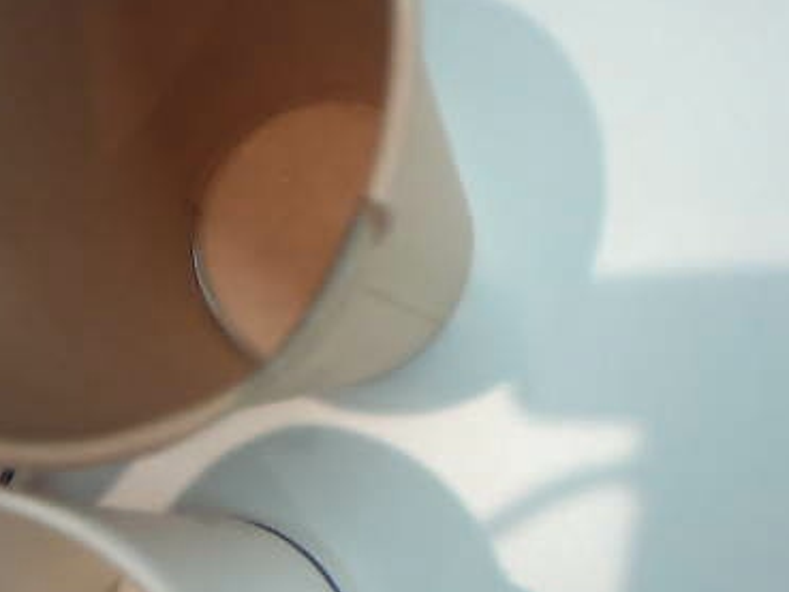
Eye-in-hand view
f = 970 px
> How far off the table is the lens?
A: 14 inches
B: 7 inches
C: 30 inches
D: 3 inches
B
